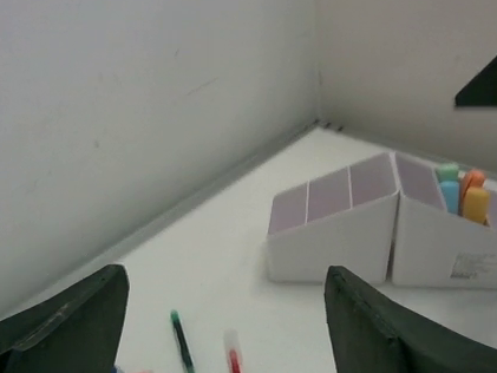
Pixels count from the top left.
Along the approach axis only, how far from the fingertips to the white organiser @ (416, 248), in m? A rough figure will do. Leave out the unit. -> 0.22
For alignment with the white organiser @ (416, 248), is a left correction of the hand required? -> No.
